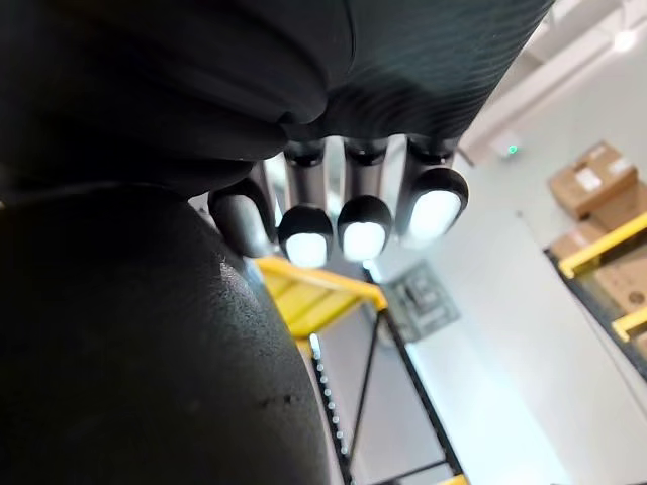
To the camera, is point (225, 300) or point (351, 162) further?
point (351, 162)

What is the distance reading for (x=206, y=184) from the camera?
0.076 metres

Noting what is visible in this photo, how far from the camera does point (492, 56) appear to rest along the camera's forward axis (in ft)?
0.221

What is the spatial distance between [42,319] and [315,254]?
85 mm

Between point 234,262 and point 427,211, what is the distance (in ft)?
0.223

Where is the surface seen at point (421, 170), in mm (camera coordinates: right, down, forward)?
(35, -28, 102)

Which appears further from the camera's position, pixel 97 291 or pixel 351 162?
pixel 351 162

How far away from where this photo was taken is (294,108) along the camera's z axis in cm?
6.3

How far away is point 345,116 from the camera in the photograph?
8.1 cm

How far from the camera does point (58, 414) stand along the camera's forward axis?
1.92 inches

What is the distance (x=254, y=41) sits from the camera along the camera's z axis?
48 millimetres

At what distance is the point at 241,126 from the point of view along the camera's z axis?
62mm

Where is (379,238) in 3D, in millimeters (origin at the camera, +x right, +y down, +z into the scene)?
(25, -6, 119)

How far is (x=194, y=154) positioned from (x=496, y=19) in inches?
2.68

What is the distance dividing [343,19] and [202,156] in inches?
1.46

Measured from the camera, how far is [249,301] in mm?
71

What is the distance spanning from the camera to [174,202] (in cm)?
7.2

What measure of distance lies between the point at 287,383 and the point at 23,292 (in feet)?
0.181

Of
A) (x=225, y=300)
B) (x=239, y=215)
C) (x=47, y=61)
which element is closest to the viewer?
(x=47, y=61)

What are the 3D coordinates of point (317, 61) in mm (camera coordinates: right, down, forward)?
(0, -36, 56)

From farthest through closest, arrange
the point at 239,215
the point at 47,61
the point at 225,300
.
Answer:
the point at 239,215
the point at 225,300
the point at 47,61

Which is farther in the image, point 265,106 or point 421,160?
point 421,160

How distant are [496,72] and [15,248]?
0.373 ft
